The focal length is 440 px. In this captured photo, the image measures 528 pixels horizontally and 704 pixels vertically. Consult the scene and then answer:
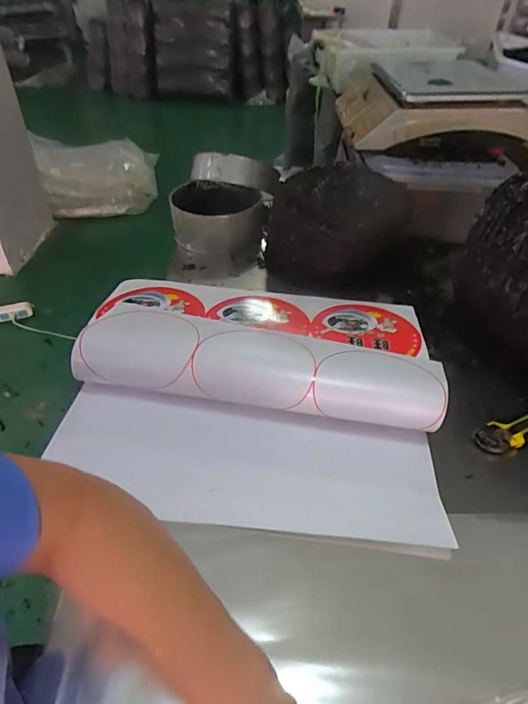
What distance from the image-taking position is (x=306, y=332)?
0.600m

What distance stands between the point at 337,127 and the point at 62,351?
1179mm

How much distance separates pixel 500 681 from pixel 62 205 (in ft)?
8.411

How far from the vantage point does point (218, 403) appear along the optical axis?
555 millimetres

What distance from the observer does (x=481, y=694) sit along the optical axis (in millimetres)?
332

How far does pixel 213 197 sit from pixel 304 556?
2.557 feet

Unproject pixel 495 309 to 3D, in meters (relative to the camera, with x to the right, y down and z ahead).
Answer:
(0.322, -0.059, 0.613)

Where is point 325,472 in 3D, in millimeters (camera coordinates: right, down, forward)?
(68, 132, 485)

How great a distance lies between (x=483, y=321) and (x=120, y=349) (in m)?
0.505

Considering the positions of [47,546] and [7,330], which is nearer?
[47,546]

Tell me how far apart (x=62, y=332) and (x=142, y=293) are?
1181 millimetres

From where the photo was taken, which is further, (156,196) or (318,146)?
(156,196)

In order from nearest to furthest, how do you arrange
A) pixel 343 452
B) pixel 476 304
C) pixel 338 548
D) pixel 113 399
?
pixel 338 548
pixel 343 452
pixel 113 399
pixel 476 304

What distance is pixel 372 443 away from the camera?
0.524 metres

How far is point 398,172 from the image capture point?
835 mm

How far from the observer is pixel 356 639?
0.370 metres

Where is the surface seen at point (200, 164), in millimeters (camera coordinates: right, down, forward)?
(-132, -387, 912)

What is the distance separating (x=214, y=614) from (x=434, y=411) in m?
0.325

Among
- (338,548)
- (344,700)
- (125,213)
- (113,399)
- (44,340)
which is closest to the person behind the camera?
(344,700)

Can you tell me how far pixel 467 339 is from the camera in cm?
65.9

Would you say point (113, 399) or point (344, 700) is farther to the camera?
point (113, 399)

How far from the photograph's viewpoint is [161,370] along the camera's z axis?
0.552 meters

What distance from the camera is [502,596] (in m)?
0.386
